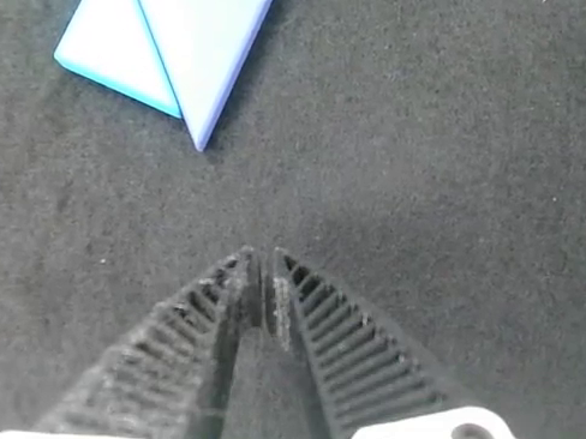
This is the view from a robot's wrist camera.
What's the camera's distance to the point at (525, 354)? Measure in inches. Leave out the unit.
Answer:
6.0
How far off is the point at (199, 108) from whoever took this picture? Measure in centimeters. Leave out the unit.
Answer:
14.3
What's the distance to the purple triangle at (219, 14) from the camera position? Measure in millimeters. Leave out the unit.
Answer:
145
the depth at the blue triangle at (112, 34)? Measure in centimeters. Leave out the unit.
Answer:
14.3
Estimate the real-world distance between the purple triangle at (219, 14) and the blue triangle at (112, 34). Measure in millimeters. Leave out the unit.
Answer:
28
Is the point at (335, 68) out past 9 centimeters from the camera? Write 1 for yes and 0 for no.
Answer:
1
